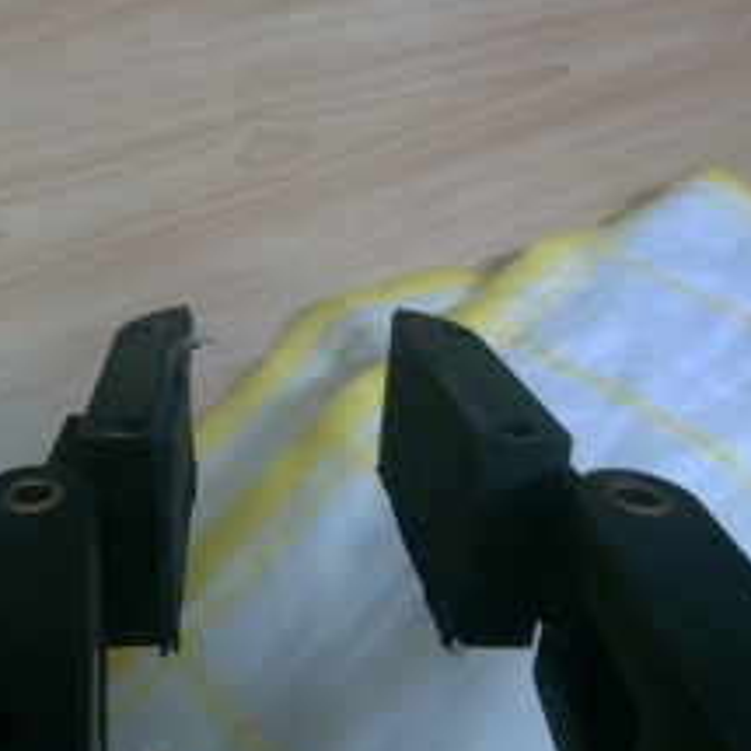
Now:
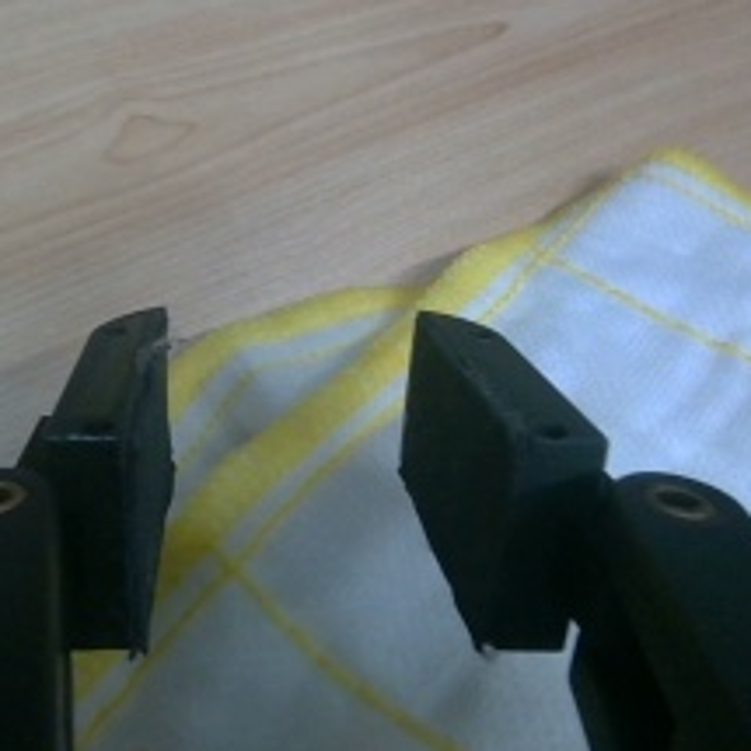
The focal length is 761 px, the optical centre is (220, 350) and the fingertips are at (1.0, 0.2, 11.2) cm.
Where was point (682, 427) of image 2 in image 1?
[719, 374]
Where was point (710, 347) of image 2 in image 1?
[744, 320]
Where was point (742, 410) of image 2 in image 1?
out of view
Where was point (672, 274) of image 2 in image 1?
[712, 263]
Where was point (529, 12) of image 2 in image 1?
[588, 57]
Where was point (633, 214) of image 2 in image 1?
[679, 218]
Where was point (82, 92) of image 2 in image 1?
[218, 111]
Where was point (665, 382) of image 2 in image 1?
[704, 342]
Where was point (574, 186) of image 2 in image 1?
[629, 198]
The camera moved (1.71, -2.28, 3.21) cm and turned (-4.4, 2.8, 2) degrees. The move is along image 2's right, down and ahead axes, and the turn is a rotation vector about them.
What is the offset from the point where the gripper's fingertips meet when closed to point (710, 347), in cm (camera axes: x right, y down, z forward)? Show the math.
Match in image 1: (744, 320)
Lens distortion: small
Corrected for the turn = (744, 320) rotated by (4.4, -2.8, -2) degrees = (692, 246)
Disparity in y = 246 − 347 = -101 px
Pixels from centre = 246 − 350 = -104 px
Depth = (focal length × move down − pixels from centre × move ahead) ÷ disparity = (761 × (-2.28) − (-104) × 3.21) ÷ (-101) = (-1735.08 − (-333.84)) ÷ (-101) = -1401.24 ÷ (-101) = 13.9 cm
Right of the camera = (x − centre x) × depth ÷ focal length = (710 − 220) × 13.9 ÷ 761 = 9.0 cm
Down from the camera = (y − centre y) × depth ÷ focal length = (347 − 350) × 13.9 ÷ 761 = -0.1 cm
From the fingertips = (right, down, depth) − fingertips = (9.0, -0.1, 13.9) − (1.0, 0.2, 11.2) = (8.0, -0.3, 2.7) cm
Between the fingers? no
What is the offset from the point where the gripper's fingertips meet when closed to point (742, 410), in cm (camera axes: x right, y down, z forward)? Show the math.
Match in image 1: out of view, so can't triangulate
Estimated depth ≈ 14.4 cm
Right of the camera = (x − centre x) × depth ÷ focal length = (742 − 220) × 14.4 ÷ 761 = 9.9 cm
Down from the camera = (y − centre y) × depth ÷ focal length = (410 − 350) × 14.4 ÷ 761 = 1.1 cm
From the fingertips = (right, down, depth) − fingertips = (9.9, 1.1, 14.4) − (1.0, 0.2, 11.2) = (8.9, 0.9, 3.2) cm
Between the fingers? no
